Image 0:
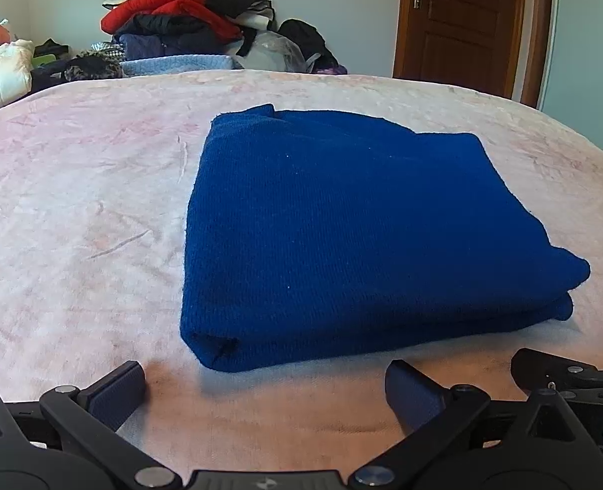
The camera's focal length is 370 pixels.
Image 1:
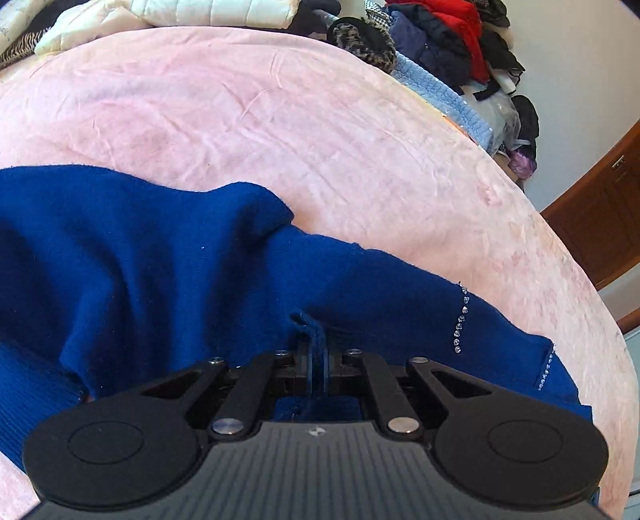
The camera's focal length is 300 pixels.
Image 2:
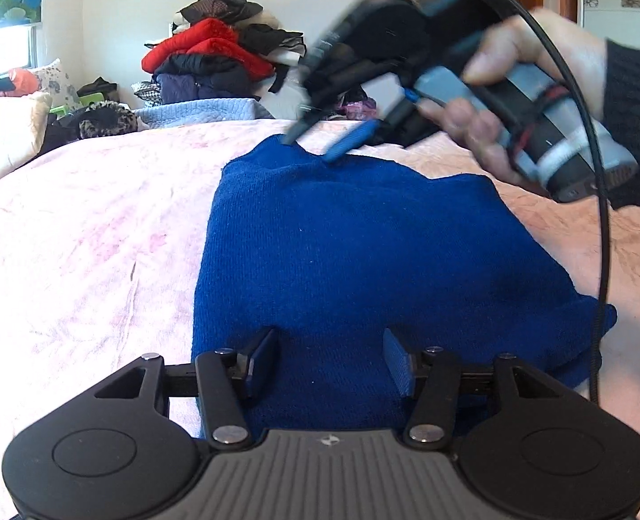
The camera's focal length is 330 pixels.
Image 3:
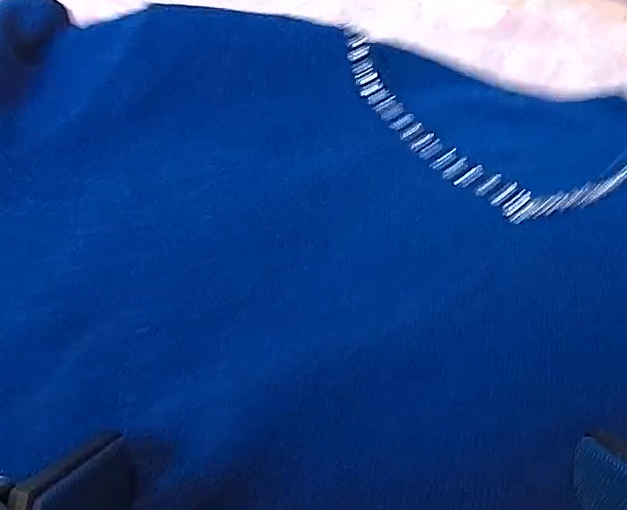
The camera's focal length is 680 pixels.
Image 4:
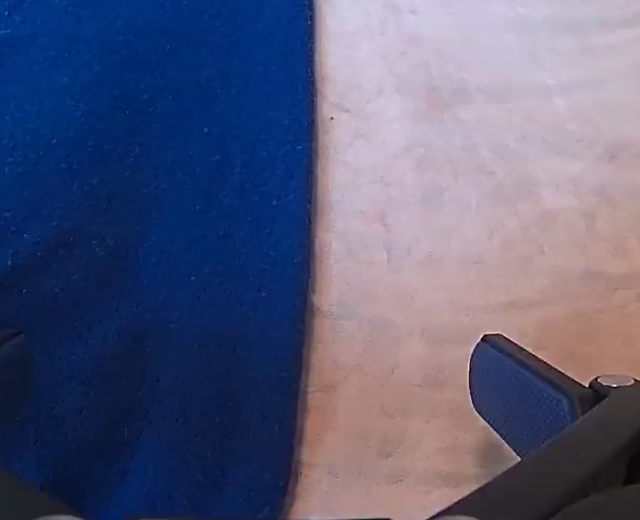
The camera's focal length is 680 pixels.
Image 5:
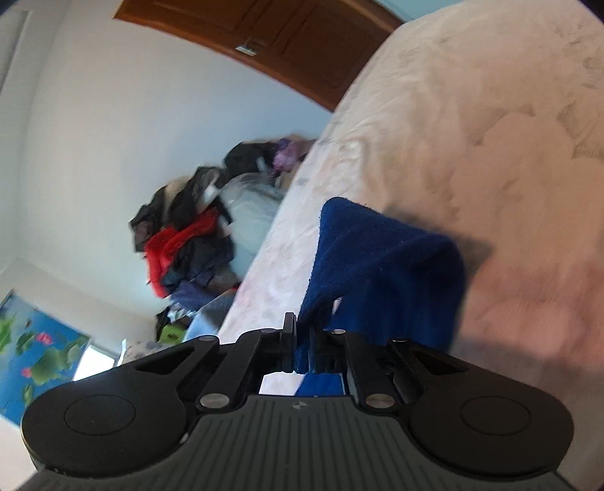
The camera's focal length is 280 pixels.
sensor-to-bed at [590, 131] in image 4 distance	0.233 metres
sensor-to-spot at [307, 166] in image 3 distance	0.250 metres
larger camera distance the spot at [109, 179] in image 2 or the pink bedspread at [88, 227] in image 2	the spot at [109, 179] in image 2
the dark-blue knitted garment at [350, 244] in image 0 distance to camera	0.153 metres
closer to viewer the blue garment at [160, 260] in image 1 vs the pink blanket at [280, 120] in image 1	the blue garment
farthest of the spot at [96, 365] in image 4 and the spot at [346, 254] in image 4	the spot at [346, 254] in image 4
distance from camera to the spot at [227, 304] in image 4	0.178 metres
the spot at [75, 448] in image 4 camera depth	0.148 metres
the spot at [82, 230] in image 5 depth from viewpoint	2.007 metres
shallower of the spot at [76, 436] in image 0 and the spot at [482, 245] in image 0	the spot at [76, 436] in image 0
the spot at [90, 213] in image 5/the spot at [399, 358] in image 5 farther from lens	the spot at [90, 213] in image 5
